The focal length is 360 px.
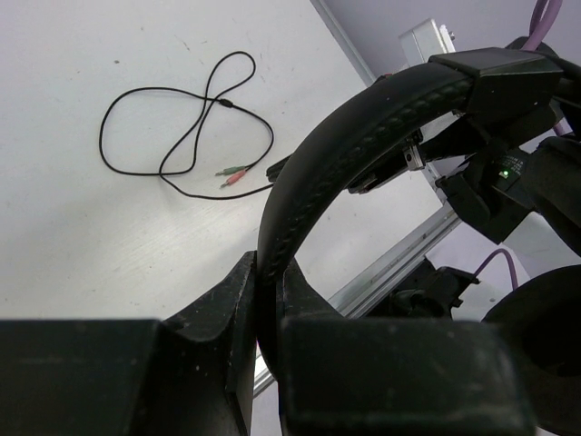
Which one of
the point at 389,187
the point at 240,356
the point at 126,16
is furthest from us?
the point at 389,187

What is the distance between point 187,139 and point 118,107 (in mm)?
106

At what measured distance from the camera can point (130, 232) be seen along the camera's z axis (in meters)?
0.487

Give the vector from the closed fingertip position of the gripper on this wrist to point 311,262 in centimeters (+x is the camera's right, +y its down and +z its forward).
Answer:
(5.0, 4.8, 42.0)

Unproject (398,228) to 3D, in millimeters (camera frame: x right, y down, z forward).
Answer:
(206, 13, 640)

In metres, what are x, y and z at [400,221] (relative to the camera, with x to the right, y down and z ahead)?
(0.212, 0.000, 0.646)

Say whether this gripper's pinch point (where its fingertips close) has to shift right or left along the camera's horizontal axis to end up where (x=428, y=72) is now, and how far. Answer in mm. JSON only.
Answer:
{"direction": "right", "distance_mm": 45}

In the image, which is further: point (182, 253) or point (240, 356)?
point (182, 253)

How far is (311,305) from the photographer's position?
8.8cm

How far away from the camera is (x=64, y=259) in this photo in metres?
0.454

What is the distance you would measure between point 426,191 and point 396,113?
639 mm

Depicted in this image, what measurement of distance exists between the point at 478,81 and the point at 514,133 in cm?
23.7

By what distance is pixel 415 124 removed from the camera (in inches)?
3.67

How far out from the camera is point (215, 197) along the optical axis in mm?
538

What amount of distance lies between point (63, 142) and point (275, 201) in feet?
1.598

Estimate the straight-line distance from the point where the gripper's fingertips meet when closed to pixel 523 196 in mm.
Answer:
261

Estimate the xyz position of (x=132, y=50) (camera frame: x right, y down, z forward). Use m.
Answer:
(-0.232, -0.263, 0.543)

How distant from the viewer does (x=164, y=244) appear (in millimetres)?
499

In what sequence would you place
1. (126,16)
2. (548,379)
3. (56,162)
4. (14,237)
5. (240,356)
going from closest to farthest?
(240,356) < (548,379) < (14,237) < (56,162) < (126,16)

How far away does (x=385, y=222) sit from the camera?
0.634 meters

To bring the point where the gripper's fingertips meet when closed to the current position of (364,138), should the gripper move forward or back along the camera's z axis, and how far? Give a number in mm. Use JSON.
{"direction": "back", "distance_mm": 56}

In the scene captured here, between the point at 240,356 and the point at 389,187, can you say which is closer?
the point at 240,356

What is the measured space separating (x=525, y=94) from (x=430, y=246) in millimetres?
595

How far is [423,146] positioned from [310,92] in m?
0.375

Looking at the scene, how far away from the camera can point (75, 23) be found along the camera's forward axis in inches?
20.51

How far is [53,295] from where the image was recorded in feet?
1.447

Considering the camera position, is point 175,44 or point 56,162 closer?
point 56,162
